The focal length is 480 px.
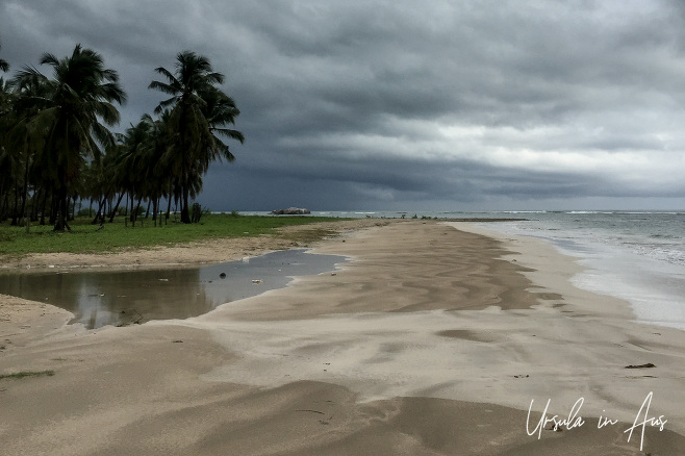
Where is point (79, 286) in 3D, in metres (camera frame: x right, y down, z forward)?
(-5.45, 1.22, 10.02)

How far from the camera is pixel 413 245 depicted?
23469mm

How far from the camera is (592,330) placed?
20.3 ft

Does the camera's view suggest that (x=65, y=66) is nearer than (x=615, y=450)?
No

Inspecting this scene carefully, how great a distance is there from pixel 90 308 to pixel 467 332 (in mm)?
5808

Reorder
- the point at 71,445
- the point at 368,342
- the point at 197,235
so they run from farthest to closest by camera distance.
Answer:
the point at 197,235 → the point at 368,342 → the point at 71,445

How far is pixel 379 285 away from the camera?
404 inches

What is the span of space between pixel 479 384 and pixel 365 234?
30965mm

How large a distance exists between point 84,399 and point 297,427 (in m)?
1.66

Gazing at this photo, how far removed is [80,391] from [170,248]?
1550 cm

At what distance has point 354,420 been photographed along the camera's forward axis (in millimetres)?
3232

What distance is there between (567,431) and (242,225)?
122 ft

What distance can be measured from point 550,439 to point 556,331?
3.43m

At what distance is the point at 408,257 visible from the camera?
55.5 feet

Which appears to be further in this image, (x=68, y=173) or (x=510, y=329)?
(x=68, y=173)

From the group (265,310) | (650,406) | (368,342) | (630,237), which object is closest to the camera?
(650,406)

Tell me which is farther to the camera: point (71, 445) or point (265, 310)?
point (265, 310)

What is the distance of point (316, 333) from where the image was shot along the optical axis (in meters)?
5.86

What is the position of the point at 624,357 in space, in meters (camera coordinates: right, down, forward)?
(2.85, 1.31, 4.89)

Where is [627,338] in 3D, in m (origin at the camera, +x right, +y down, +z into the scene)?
(3.40, 1.33, 5.77)

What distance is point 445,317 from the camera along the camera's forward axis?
7016 millimetres

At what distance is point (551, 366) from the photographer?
14.8 ft

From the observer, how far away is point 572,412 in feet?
11.0
